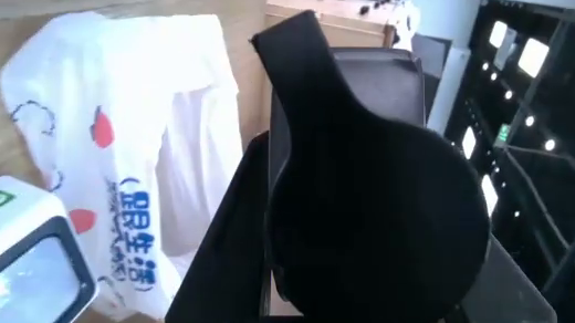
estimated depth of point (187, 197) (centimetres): 46.4
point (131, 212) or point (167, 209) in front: point (131, 212)
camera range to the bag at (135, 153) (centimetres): 27.6
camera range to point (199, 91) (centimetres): 41.3
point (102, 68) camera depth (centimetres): 26.9
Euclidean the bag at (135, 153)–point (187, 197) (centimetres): 19.5
